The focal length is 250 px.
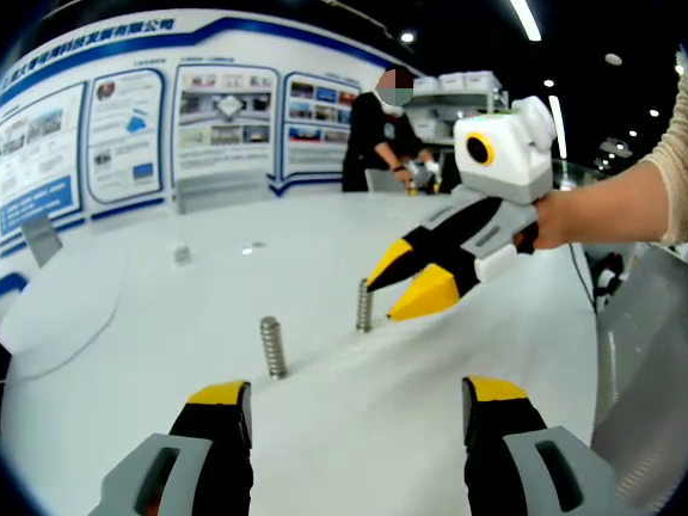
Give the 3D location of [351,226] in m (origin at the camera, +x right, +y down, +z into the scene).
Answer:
(0.020, -0.084, 0.668)

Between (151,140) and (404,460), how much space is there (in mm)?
2226

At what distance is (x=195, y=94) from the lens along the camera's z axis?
1459mm

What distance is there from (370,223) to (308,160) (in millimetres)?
1934

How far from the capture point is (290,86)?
1.954 m

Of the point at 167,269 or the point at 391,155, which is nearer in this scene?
the point at 167,269

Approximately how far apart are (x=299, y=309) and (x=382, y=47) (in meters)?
3.499

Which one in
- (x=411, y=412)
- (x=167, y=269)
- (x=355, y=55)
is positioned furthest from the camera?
(x=355, y=55)

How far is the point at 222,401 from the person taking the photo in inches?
3.22

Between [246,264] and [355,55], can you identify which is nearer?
[246,264]

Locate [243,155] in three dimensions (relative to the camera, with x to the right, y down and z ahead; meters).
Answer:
(-0.873, -0.881, 1.943)

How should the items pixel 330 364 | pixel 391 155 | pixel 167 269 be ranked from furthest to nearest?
pixel 391 155
pixel 167 269
pixel 330 364

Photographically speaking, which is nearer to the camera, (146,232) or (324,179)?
(146,232)

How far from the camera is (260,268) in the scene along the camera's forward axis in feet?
1.318

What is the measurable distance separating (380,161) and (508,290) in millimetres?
1336

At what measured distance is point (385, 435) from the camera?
14.4 centimetres

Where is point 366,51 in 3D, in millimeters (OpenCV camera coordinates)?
(238, -2455, 2276)

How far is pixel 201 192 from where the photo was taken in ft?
2.954

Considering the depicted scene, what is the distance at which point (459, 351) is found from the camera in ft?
0.733

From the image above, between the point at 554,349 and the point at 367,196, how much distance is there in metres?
1.135

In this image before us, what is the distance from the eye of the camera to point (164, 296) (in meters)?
0.297

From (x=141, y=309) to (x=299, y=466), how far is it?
291 millimetres

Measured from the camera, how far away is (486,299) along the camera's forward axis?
0.321 meters
